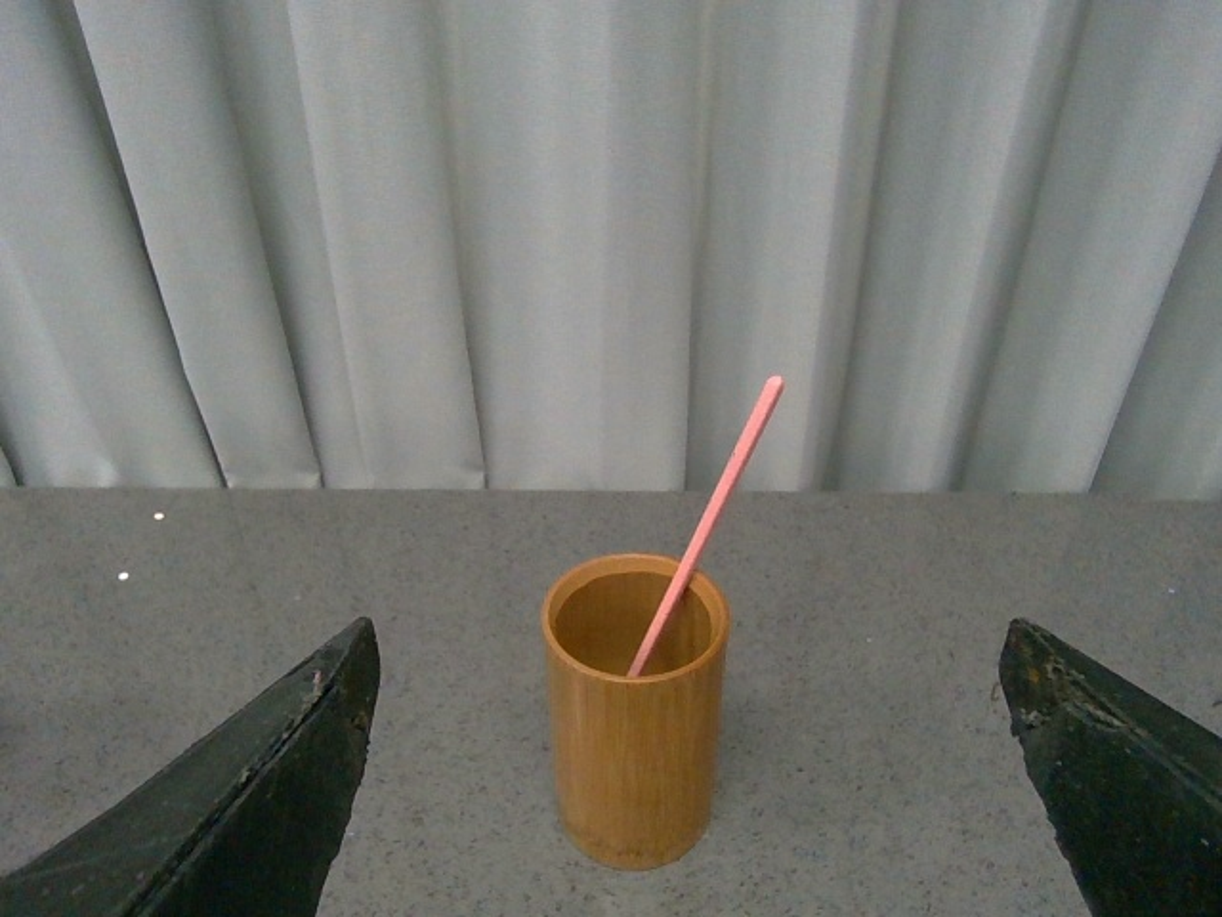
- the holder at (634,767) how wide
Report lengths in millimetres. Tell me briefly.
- The holder at (634,767) measures 71 millimetres across.
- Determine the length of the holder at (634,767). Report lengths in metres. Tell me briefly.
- The span of the holder at (634,767) along its longest direction is 0.146 metres.
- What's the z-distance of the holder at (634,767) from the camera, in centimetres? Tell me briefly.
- Seen from the camera, the holder at (634,767) lies at a depth of 31.8 centimetres.
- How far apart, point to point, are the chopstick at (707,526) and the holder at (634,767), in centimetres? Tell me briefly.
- A string stretched from the chopstick at (707,526) to the holder at (634,767) would measure 10.7 centimetres.
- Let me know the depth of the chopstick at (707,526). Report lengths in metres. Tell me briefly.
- The chopstick at (707,526) is at a depth of 0.338 metres.
